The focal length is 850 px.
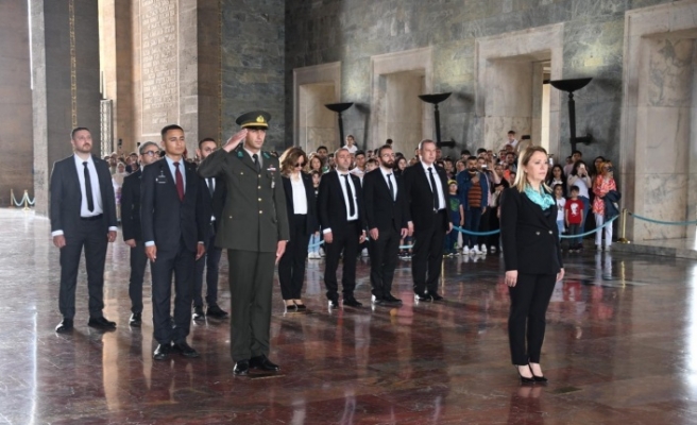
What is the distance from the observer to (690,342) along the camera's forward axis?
7191mm

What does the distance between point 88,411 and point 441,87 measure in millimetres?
14379

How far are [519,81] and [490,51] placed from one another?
1.04 m

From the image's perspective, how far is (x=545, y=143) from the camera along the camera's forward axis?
25.9 m

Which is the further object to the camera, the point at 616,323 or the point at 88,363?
the point at 616,323

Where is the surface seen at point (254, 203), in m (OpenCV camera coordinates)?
(-0.68, -0.06, 6.09)

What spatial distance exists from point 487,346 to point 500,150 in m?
9.92

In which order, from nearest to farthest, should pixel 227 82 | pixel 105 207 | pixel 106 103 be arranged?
1. pixel 105 207
2. pixel 227 82
3. pixel 106 103

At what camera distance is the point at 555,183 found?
14703 mm

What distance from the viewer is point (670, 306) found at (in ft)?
29.3

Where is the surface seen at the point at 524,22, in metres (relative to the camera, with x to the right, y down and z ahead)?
(3.39, -3.66, 16.36)

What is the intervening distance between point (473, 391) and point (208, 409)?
1.76 meters

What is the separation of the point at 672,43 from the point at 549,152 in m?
3.07

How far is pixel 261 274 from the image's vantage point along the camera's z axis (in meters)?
6.13

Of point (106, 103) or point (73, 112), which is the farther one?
point (106, 103)

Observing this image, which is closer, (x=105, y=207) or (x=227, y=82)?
(x=105, y=207)

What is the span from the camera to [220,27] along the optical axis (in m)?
22.4

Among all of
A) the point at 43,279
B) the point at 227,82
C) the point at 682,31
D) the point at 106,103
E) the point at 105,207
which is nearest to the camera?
the point at 105,207

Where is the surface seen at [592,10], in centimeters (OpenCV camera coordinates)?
(431, -358, 1500)

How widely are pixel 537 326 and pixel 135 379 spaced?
282 cm

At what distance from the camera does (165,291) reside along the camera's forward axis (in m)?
6.76

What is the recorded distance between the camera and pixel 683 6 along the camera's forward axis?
1348 cm

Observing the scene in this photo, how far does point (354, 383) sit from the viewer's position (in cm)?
588
